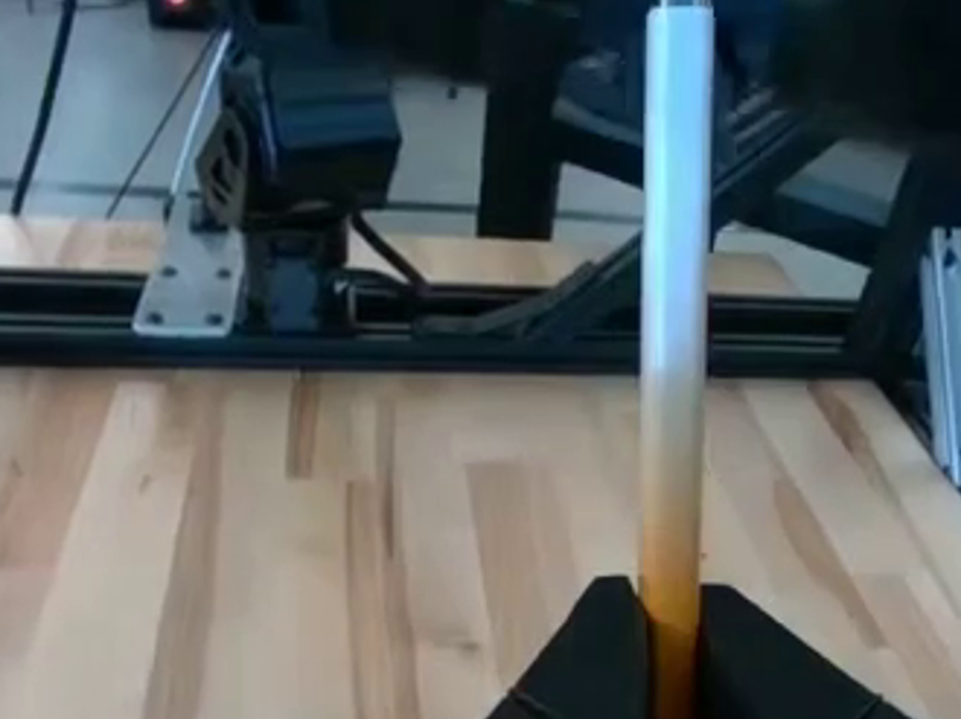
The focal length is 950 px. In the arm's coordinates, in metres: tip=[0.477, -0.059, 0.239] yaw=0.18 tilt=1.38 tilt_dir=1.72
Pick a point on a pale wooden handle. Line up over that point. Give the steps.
Pale wooden handle: at (679, 272)
Going straight down, the gripper lands at: (668, 621)
Offset right in the image: about -0.007 m
Offset up in the image: about 0.001 m
Image right, in the arm's axes = (cos(yaw), sin(yaw)) = (cos(0.18), sin(0.18)) = (0.984, 0.179)
Image up, in the arm's axes = (-sin(yaw), cos(yaw)) = (-0.179, 0.984)
Move = offset right * image right + offset up * image up = -0.007 * (0.984, 0.179) + 0.001 * (-0.179, 0.984) = (-0.007, 0.000) m
Goal = tip + move = (0.477, -0.059) + (-0.007, 0.000) = (0.470, -0.059) m
Length of the move = sqrt((-0.007)^2 + 0.000^2) = 0.007 m
Lined up before the move (within 0.02 m)? 0.007 < 0.02, so yes
